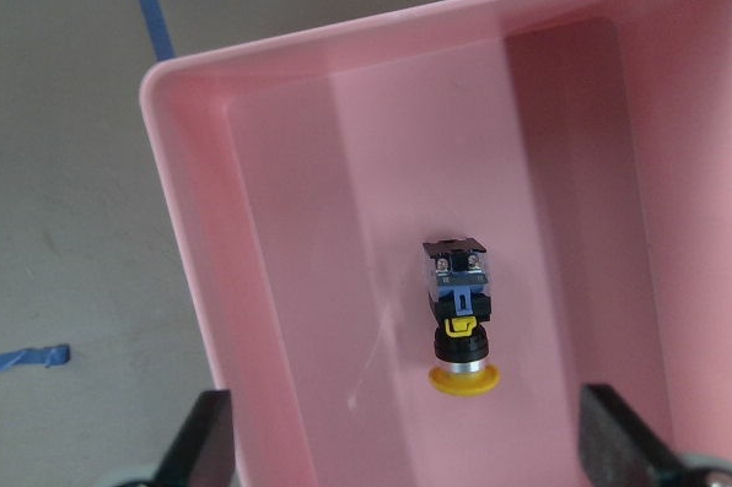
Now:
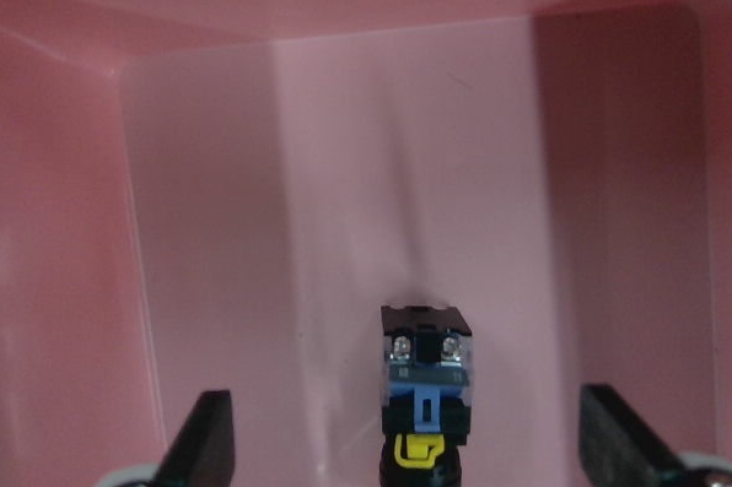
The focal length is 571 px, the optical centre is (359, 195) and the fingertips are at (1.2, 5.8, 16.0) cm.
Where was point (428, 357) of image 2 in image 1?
[460, 268]
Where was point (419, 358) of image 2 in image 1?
[454, 270]
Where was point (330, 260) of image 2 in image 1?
[385, 217]
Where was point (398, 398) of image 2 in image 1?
[444, 296]
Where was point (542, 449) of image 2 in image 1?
[538, 322]
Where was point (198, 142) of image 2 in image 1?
[285, 147]
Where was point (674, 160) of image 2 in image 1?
[609, 123]
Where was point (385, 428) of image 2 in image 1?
[437, 316]
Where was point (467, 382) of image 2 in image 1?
[486, 281]
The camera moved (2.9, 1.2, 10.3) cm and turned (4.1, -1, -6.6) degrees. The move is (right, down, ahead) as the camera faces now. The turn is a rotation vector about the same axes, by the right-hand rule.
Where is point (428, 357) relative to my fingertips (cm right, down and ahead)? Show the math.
In image 1: (460, 268)
Lens distortion: small
With the camera's turn undone = (460, 268) rotated by (-4.1, 1, 6.6) degrees = (460, 322)
Shift in y = 322 - 357 = -35 px
Pixels from centre = 322 - 195 = 127 px
Depth = (focal length * move down - pixels from centre * move ahead) / shift = (571 * 1.2 - 127 * 10.3) / (-35) = (685.2 - 1308.1) / (-35) = -622.9 / (-35) = 17.8 cm
Right of the camera = (x - centre x) * depth / focal length = (428 - 359) * 17.8 / 571 = 2.2 cm
Down from the camera = (y - centre y) * depth / focal length = (357 - 195) * 17.8 / 571 = 5.1 cm
From the fingertips = (right, down, depth) - fingertips = (2.2, 5.1, 17.8) - (1.2, 5.8, 16.0) = (1.0, -0.7, 1.8) cm
Between the fingers? no
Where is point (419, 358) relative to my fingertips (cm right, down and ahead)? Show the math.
In image 1: (454, 270)
Lens distortion: small
With the camera's turn undone = (454, 270) rotated by (-4.1, 1, 6.6) degrees = (454, 323)
Shift in x = 454 - 419 = 35 px
Pixels from centre = 454 - 359 = 95 px
Depth = (focal length * move right - pixels from centre * move ahead) / shift = (571 * 2.9 - 95 * 10.3) / 35 = (1655.9 - 978.5) / 35 = 677.4 / 35 = 19.4 cm
Right of the camera = (x - centre x) * depth / focal length = (419 - 359) * 19.4 / 571 = 2.0 cm
Down from the camera = (y - centre y) * depth / focal length = (358 - 195) * 19.4 / 571 = 5.5 cm
From the fingertips = (right, down, depth) - fingertips = (2.0, 5.5, 19.4) - (1.2, 5.8, 16.0) = (0.8, -0.3, 3.4) cm
Between the fingers? no
